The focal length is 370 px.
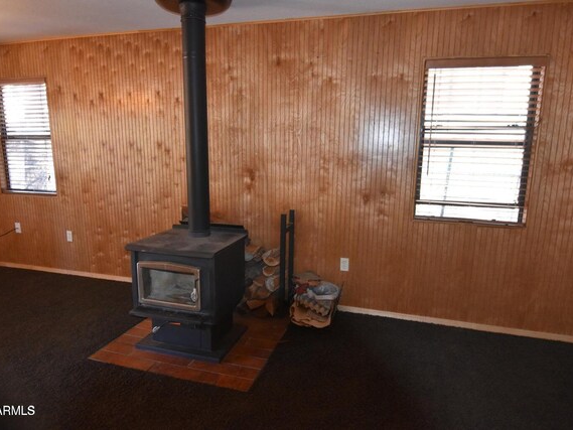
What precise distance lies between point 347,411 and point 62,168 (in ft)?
11.0

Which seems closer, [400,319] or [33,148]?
[400,319]

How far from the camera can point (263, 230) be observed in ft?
10.5

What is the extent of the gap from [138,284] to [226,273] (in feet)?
1.80

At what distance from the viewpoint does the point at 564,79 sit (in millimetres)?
2437

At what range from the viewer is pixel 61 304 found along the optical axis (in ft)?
10.2

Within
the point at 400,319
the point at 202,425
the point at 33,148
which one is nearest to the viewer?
the point at 202,425

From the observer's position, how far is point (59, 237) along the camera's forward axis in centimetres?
380

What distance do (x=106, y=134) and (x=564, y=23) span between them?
143 inches

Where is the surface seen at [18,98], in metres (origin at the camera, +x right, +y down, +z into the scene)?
(-2.64, -1.15, 3.68)

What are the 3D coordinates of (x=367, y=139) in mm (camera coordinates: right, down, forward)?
(612, -574, 2842)

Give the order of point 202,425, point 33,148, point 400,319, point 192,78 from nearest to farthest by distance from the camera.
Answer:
1. point 202,425
2. point 192,78
3. point 400,319
4. point 33,148

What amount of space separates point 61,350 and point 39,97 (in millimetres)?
2519

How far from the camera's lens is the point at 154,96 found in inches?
127

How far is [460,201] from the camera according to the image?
2.75 m

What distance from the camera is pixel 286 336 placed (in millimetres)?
2643

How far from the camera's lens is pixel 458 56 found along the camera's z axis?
2575 mm

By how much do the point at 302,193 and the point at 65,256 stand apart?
2.59 metres

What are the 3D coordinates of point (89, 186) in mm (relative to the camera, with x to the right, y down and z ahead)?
(-1905, -272, 3602)

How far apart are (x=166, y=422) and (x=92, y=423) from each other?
1.17 ft

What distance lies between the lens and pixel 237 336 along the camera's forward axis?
8.45 ft

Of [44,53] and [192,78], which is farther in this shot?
[44,53]

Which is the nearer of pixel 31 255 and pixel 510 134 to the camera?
pixel 510 134
